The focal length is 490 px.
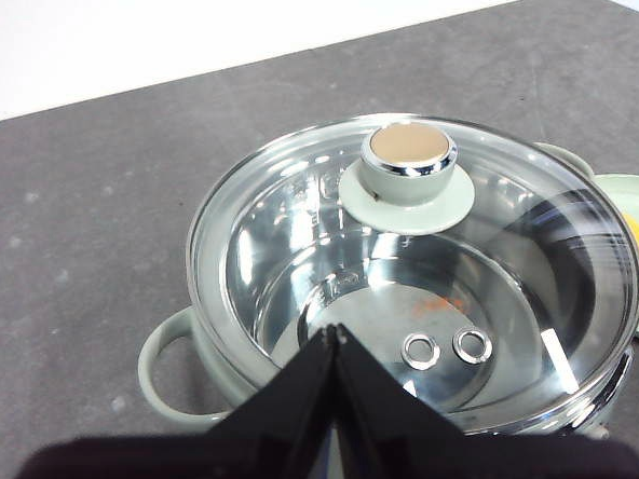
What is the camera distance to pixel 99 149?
2.011 feet

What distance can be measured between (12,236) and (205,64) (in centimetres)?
38.3

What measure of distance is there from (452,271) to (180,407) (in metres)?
0.22

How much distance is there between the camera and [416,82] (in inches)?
27.66

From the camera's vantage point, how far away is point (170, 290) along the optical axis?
0.44m

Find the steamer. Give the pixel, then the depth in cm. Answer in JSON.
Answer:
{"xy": [219, 361], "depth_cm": 24.0}

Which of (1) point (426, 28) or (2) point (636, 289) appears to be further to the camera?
(1) point (426, 28)

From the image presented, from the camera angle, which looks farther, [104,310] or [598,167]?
[598,167]

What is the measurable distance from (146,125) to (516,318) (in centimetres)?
53.1

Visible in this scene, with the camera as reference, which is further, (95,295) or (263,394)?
(95,295)

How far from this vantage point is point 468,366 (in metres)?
0.29

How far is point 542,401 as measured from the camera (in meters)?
0.20

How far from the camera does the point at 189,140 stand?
62.0 centimetres

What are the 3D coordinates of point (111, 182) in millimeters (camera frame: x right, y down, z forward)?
(-234, -64, 563)

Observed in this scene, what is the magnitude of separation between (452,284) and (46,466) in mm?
307

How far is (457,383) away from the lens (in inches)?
11.34

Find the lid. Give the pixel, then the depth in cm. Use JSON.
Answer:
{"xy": [410, 274], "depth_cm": 33.8}

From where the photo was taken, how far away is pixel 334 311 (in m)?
0.33

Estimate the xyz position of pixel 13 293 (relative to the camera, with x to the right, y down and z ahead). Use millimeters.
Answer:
(-273, 49, 448)
